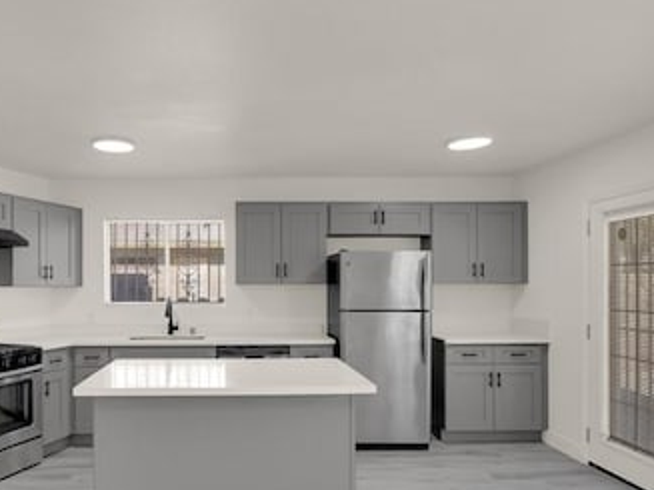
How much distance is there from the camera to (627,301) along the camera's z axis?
432 cm

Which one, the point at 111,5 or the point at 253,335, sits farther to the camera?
the point at 253,335

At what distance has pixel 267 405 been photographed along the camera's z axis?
284 cm

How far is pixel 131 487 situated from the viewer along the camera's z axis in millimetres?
2667

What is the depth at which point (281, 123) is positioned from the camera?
142 inches

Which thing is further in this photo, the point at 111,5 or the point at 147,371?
the point at 147,371

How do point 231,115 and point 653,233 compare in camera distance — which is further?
point 653,233

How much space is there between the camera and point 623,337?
4.36 meters

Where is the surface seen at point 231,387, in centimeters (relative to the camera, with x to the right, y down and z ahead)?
(-49, 71, 265)

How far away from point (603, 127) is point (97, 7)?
11.1 ft

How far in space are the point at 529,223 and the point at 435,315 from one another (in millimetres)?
1220

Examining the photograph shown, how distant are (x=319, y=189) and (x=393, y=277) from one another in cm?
124

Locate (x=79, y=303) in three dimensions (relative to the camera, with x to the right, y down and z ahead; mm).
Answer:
(-2534, 589, 5252)

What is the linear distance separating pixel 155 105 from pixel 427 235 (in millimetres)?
3141

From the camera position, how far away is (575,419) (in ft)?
15.6

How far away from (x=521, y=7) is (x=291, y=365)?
2148mm

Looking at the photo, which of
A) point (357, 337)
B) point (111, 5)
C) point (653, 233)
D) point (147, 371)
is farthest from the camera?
point (357, 337)

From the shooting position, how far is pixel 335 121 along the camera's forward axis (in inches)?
143

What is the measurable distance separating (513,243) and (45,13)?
4.63m

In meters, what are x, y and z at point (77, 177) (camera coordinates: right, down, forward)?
(-2.47, -0.67, 5.15)

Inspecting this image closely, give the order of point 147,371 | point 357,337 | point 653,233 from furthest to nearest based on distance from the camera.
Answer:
point 357,337 → point 653,233 → point 147,371

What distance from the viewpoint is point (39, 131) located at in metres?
3.53

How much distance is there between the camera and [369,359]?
487 cm
